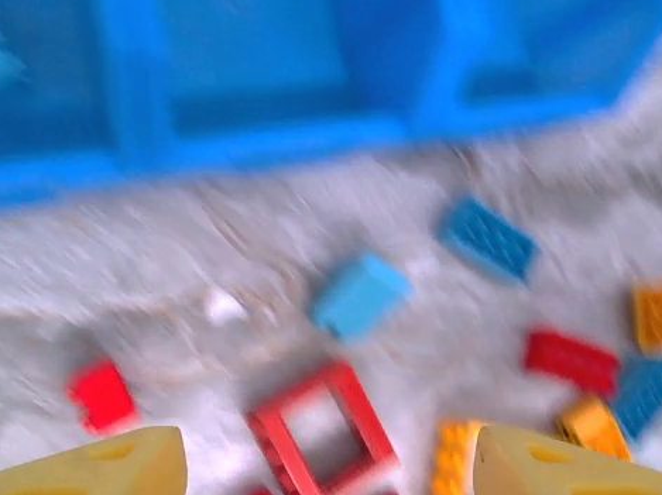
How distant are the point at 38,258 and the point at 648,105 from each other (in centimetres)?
46.7

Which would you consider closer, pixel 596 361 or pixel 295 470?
pixel 295 470

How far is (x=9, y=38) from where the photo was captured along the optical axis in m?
0.292

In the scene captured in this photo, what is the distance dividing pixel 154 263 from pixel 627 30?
0.316 m

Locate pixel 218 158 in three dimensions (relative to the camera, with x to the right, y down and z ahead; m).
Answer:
(-0.055, -0.044, 0.271)

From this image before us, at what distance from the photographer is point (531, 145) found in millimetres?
410

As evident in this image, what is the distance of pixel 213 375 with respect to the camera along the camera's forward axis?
0.311 meters

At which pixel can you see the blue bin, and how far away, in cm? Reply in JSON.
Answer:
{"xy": [131, 51], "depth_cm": 20.7}

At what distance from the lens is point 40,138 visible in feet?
0.956

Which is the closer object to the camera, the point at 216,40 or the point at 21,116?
the point at 21,116

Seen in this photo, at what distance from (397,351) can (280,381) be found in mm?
78

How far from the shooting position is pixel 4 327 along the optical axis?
27.7cm

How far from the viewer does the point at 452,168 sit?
0.383 m

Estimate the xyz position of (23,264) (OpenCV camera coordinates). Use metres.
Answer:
(-0.160, 0.009, 0.284)

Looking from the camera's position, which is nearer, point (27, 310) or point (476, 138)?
point (27, 310)

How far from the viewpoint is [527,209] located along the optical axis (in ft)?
1.318

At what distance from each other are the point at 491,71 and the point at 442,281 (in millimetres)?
160

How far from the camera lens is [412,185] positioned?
1.216ft
